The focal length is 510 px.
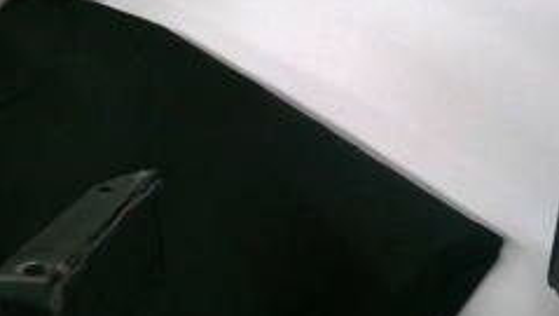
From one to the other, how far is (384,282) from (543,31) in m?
0.078

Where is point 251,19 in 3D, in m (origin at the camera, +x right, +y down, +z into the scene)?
(-0.010, -0.049, 0.183)

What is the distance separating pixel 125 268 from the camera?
81mm

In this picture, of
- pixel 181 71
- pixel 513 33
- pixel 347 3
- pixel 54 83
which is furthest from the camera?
pixel 54 83

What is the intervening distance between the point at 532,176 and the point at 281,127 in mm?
72

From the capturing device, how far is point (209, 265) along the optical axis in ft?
0.466

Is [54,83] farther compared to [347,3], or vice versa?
[54,83]

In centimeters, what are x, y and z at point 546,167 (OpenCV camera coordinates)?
(6.2, 0.2, 11.4)

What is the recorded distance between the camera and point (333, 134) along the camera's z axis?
146 mm

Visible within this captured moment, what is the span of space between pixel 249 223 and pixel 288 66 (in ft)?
0.174

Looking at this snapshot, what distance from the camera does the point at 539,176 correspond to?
11.4cm

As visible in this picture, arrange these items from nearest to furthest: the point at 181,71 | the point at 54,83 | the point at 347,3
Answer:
the point at 347,3 → the point at 181,71 → the point at 54,83

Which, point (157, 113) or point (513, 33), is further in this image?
point (157, 113)

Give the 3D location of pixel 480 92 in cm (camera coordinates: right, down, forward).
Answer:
(5.3, -1.7, 13.0)

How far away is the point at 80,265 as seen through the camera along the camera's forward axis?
6.7 cm

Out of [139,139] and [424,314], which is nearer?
[424,314]

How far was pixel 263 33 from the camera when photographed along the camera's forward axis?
17.7 cm

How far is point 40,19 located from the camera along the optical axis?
233 mm

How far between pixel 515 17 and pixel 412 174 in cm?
5.3

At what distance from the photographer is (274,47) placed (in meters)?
0.171

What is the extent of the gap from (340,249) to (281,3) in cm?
9.4

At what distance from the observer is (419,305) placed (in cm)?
11.3
